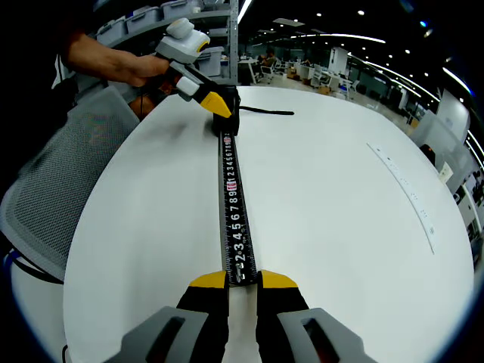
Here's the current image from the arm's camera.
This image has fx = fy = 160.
How much jaw opening does the black numbered blade require?
Answer: 2.4 cm
How far into the scene is the black numbered blade, counting from the camera?
Answer: 11.3 cm
